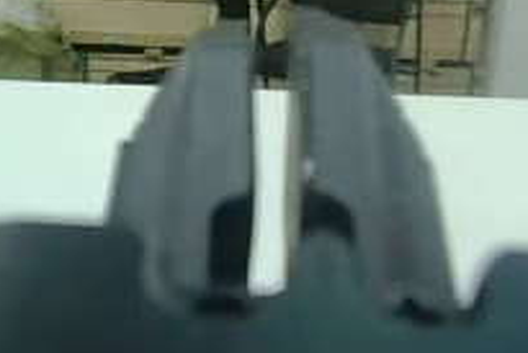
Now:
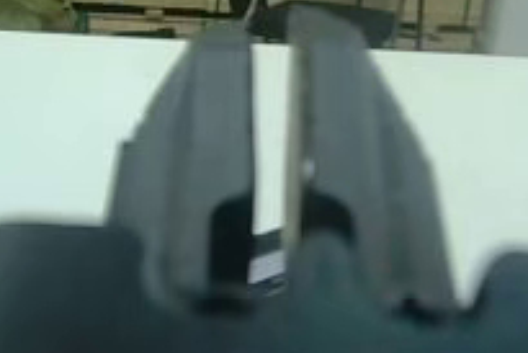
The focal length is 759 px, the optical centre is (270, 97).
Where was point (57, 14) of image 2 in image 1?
[57, 55]
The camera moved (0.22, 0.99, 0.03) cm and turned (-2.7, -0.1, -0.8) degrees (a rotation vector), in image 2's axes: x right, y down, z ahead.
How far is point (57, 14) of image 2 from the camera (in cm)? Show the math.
In image 1: (57, 55)
Lens distortion: small
With the camera's turn undone = (57, 55) rotated by (2.7, 0.1, 0.8) degrees = (58, 16)
Parallax in y = 16 − 14 = 2 px, too small to triangulate
Depth by eye ≈ 253.3 cm
